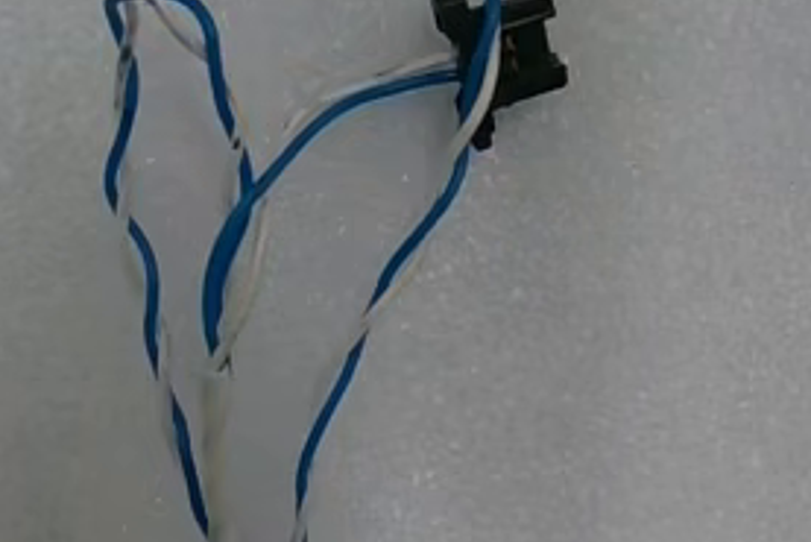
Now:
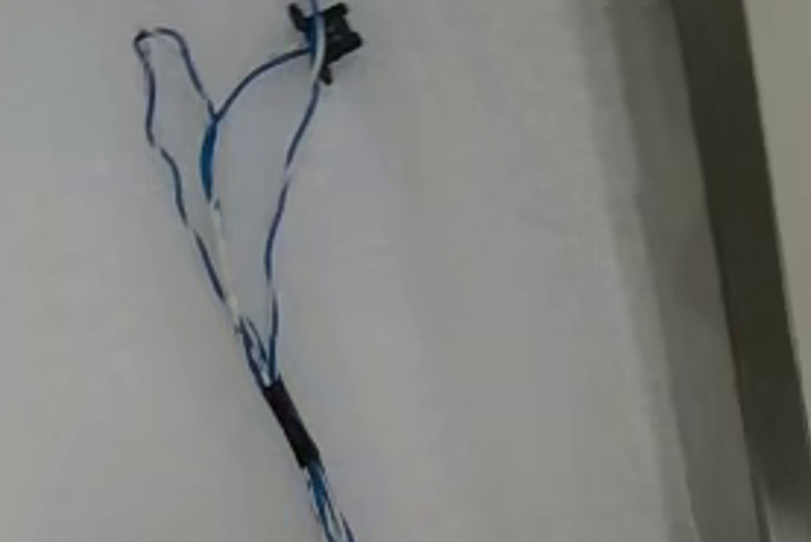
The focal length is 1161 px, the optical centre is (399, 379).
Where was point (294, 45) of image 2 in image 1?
[431, 60]
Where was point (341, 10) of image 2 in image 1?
[539, 8]
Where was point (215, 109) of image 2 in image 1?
[253, 173]
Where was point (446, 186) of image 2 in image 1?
[667, 379]
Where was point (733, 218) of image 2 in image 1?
out of view
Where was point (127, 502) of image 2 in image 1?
out of view
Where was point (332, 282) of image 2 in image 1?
[418, 523]
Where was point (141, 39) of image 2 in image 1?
out of view
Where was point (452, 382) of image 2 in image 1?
out of view
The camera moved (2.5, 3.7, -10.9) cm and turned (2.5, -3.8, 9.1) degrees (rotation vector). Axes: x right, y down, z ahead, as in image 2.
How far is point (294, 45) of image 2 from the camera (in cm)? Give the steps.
Match in image 1: (431, 60)
Lens distortion: small
With the camera's turn undone = (431, 60) rotated by (-2.5, 3.8, -9.1) degrees = (461, 106)
Parallax in x = 461 - 294 = 167 px
Pixels from centre = 461 - 399 = 62 px
Depth = (focal length * move right - pixels from centre * move ahead) / parallax = (1161 * 2.5 - 62 * (-10.9)) / 167 = (2902.5 - (-675.8)) / 167 = 3578.3 / 167 = 21.4 cm
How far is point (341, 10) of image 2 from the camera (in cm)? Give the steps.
Match in image 1: (539, 8)
Lens distortion: small
With the camera's turn undone = (539, 8) rotated by (-2.5, 3.8, -9.1) degrees = (559, 37)
Parallax in x = 559 - 341 = 218 px
Pixels from centre = 559 - 399 = 160 px
Depth = (focal length * move right - pixels from centre * move ahead) / parallax = (1161 * 2.5 - 160 * (-10.9)) / 218 = (2902.5 - (-1744)) / 218 = 4646.5 / 218 = 21.3 cm
